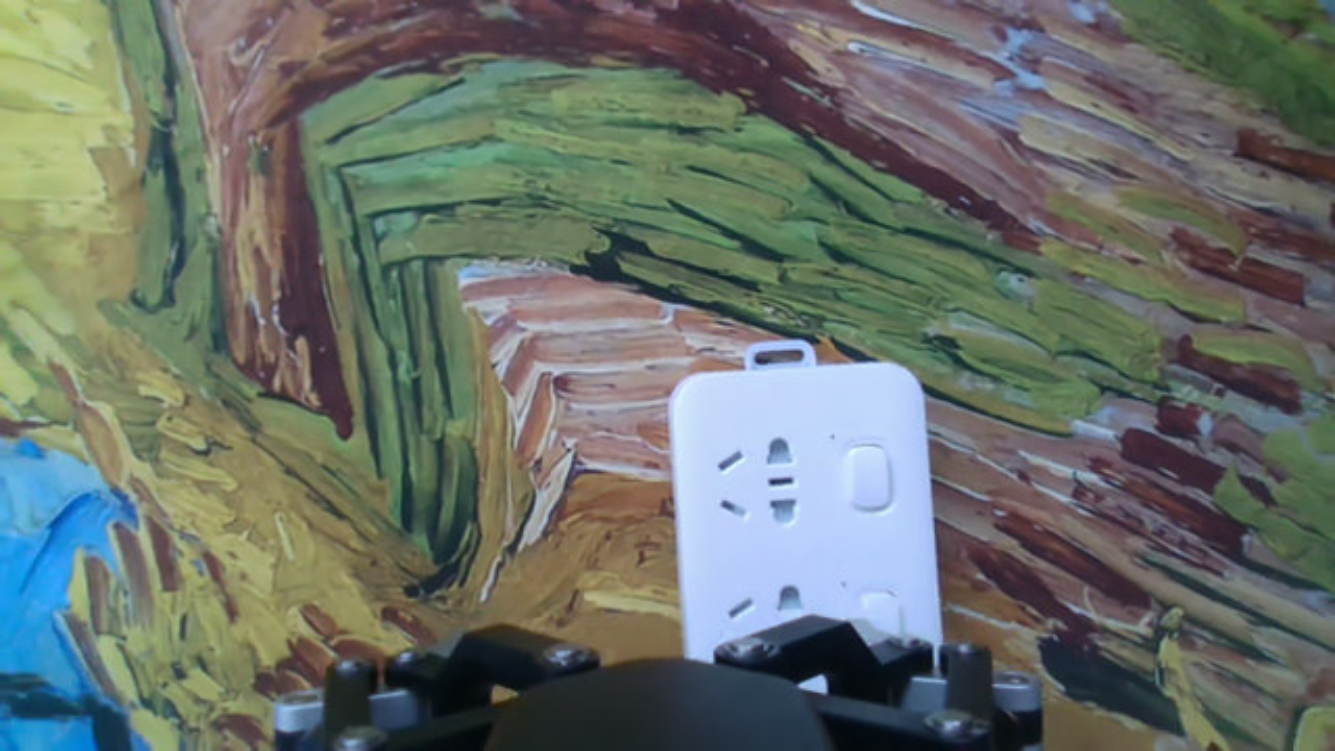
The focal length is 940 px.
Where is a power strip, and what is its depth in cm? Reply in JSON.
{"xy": [799, 437], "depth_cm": 26.4}
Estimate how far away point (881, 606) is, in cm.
26.3
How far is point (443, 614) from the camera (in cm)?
28.8
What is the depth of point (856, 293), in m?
0.296
